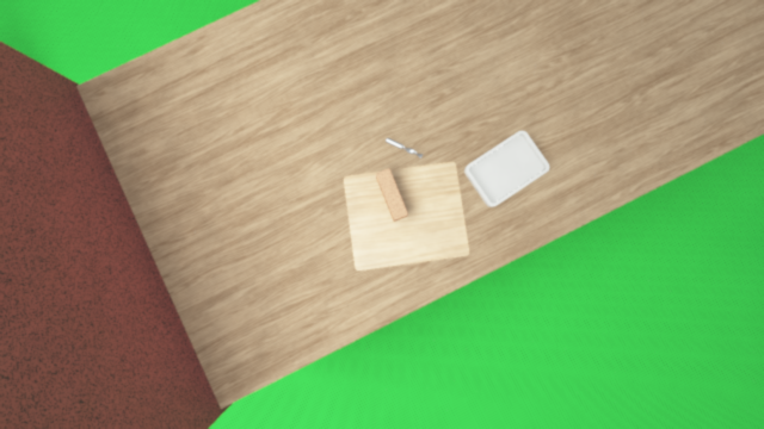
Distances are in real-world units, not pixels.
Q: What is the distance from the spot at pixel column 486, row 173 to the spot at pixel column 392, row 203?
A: roughly 23 cm
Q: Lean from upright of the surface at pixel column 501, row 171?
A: roughly 90 degrees
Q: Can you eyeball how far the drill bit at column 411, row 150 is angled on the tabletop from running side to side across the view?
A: roughly 26 degrees
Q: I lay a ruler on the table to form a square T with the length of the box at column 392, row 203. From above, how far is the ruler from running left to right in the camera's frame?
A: roughly 23 degrees
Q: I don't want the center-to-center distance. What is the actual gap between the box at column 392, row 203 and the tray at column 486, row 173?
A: roughly 16 cm
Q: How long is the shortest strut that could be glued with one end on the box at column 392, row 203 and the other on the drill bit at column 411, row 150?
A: roughly 6 cm
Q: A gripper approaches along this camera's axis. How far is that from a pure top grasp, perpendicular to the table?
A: roughly 5 degrees
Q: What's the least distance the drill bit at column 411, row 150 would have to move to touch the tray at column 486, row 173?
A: roughly 10 cm
